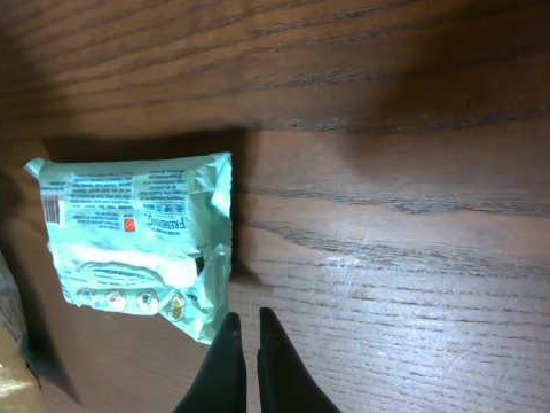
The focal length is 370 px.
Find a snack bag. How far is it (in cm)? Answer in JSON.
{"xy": [139, 221], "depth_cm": 14.4}
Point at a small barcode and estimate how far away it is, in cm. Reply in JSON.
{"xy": [52, 201], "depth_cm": 17.2}
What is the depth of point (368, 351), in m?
0.15
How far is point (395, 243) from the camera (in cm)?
12.7
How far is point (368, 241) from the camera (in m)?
0.13
